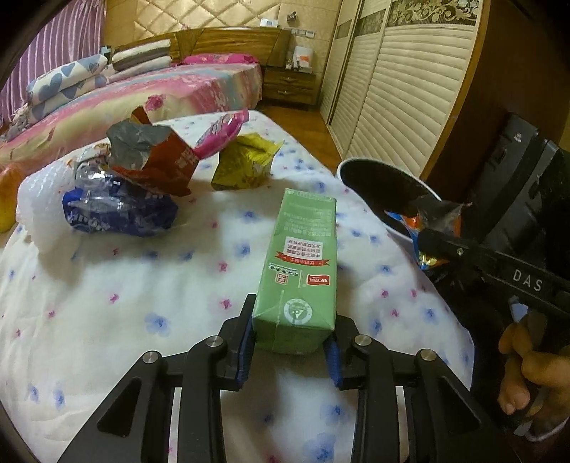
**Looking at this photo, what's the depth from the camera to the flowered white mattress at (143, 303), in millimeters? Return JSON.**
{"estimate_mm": 117}

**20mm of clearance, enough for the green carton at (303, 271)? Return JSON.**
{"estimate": false}

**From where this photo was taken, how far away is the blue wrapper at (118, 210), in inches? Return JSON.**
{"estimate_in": 5.2}

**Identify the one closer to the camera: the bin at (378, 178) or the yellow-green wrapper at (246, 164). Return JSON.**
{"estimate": "yellow-green wrapper"}

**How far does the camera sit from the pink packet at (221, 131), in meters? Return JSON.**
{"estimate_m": 0.163}

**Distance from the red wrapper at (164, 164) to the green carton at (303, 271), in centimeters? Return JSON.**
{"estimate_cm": 13.1}

